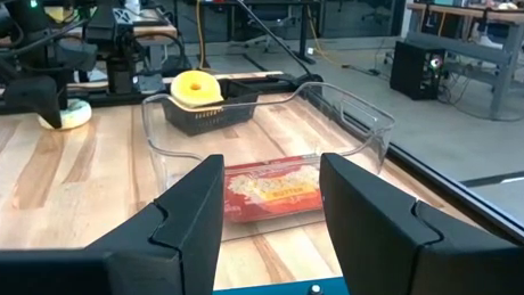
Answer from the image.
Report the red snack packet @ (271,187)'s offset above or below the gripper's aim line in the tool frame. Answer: down: 167 mm
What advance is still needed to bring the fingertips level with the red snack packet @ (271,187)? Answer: 260 mm
